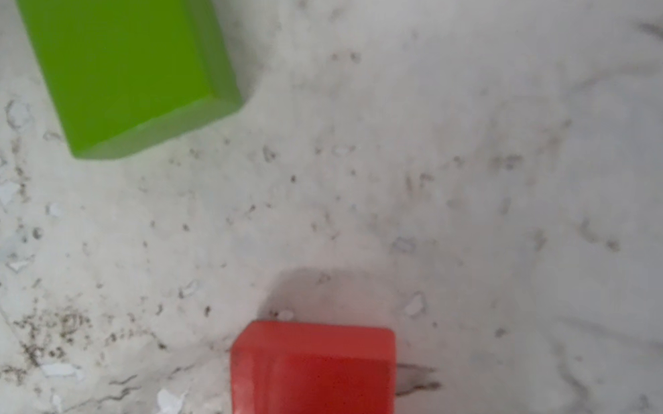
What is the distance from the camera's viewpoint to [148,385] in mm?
97

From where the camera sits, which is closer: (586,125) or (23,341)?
(586,125)

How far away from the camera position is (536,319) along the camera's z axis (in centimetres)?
8.4

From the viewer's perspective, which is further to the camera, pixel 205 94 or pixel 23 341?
pixel 23 341

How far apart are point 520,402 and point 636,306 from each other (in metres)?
0.025

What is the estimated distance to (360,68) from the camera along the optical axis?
85mm

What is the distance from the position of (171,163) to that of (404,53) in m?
0.048

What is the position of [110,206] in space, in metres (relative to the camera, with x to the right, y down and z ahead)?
(-0.047, 0.000, 0.095)

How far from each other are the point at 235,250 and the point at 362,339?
0.103 feet

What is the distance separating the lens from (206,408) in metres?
0.095

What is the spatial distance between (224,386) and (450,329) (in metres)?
0.049

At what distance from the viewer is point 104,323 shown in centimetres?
9.7

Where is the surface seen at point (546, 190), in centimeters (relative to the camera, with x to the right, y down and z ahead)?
(3.7, -0.2, 8.2)

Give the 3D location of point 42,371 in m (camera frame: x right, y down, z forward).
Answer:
(-0.071, 0.037, 0.101)

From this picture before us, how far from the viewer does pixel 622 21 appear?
0.258ft

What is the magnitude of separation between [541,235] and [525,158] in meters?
0.013

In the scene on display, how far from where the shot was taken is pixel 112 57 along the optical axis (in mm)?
77

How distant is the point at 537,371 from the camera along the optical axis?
84 mm

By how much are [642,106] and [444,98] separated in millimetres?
31

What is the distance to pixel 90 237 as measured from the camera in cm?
9.6
